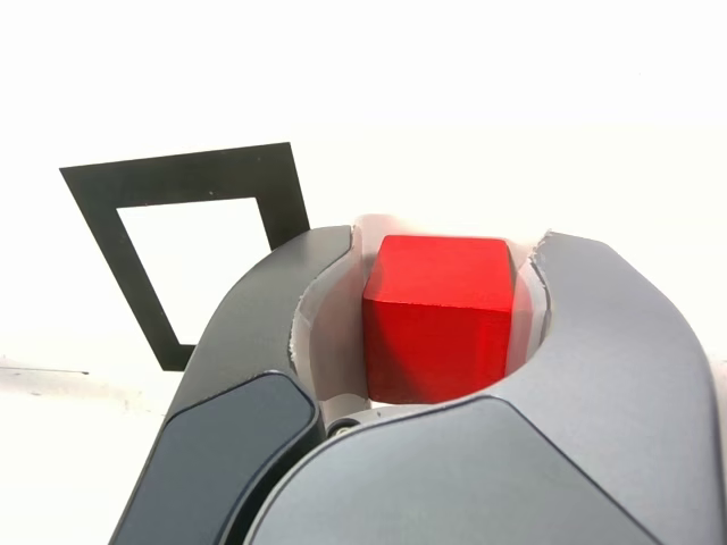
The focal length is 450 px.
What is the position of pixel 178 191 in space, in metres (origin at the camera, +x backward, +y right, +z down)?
(-0.162, -0.066, -0.030)

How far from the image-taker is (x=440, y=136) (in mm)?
132

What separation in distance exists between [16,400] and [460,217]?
0.289 meters

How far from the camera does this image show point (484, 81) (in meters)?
0.122

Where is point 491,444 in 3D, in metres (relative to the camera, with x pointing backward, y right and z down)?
(-0.057, 0.017, 0.022)

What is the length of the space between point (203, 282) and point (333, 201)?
0.070m

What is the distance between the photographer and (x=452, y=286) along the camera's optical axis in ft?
0.391

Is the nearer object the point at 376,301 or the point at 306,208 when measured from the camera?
the point at 376,301

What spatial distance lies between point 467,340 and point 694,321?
3.49 inches

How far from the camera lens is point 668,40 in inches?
4.27

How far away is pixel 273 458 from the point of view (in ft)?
0.204

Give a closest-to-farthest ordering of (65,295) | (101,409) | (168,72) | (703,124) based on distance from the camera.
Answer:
(703,124) < (168,72) < (65,295) < (101,409)

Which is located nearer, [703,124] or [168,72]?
[703,124]

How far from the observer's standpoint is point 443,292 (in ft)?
0.385

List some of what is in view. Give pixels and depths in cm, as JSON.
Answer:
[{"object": "red cube", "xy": [437, 316], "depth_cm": 11.4}]

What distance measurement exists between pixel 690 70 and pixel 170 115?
0.150 metres

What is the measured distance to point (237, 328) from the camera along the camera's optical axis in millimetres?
83

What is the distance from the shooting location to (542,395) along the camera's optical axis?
0.062 meters
